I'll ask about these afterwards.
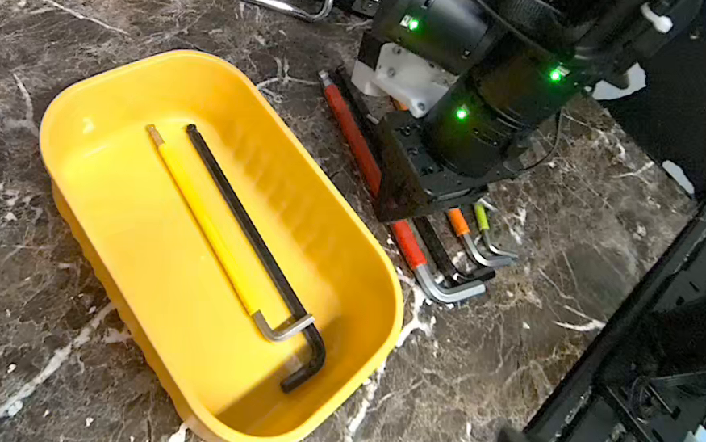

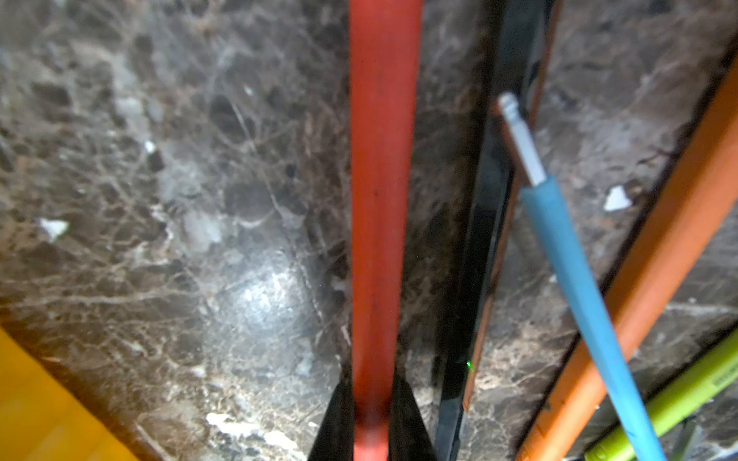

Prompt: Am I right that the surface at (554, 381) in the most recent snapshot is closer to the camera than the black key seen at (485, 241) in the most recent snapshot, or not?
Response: no

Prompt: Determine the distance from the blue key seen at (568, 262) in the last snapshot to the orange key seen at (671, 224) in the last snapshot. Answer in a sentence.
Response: Going straight from the blue key seen at (568, 262) in the last snapshot to the orange key seen at (671, 224) in the last snapshot covers 2.7 cm.

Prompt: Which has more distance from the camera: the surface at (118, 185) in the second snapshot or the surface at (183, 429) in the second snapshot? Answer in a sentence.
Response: Between the surface at (118, 185) in the second snapshot and the surface at (183, 429) in the second snapshot, the one that lies farther from the camera is the surface at (183, 429) in the second snapshot.

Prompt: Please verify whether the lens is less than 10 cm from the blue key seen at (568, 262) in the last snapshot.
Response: yes

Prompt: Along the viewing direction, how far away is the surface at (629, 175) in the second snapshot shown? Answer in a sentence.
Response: The camera sees the surface at (629, 175) in the second snapshot shown at a depth of 6.4 cm.

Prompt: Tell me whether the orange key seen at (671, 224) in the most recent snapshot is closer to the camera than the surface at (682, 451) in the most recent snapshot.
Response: yes

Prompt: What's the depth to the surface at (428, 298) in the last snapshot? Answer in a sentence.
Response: The surface at (428, 298) in the last snapshot lies at roughly 7.8 cm from the camera.

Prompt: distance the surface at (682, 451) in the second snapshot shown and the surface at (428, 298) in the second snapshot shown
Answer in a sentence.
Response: The surface at (682, 451) in the second snapshot shown and the surface at (428, 298) in the second snapshot shown sit about 12.4 cm from each other.

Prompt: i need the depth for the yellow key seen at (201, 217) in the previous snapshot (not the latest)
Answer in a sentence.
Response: The camera sees the yellow key seen at (201, 217) in the previous snapshot (not the latest) at a depth of 38.4 cm.

